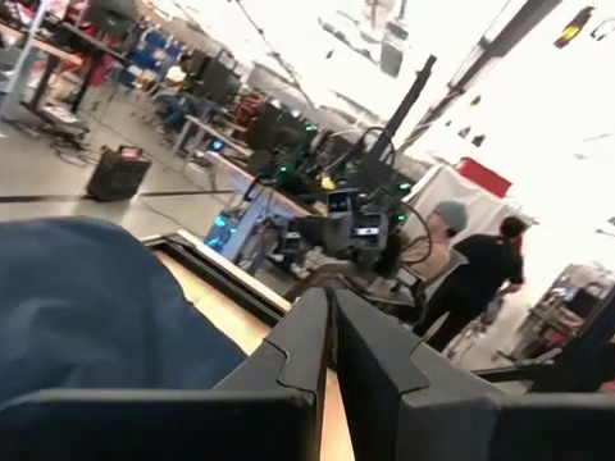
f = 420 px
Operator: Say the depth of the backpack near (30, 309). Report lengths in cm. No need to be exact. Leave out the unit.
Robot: 34
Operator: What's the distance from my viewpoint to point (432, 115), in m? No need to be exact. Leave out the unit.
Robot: 4.82
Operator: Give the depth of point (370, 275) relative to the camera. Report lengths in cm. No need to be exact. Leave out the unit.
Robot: 78
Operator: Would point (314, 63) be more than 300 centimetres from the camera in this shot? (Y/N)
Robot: Y.
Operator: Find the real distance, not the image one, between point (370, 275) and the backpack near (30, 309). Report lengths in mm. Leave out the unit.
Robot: 567
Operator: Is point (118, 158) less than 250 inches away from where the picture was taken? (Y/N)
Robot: Y.
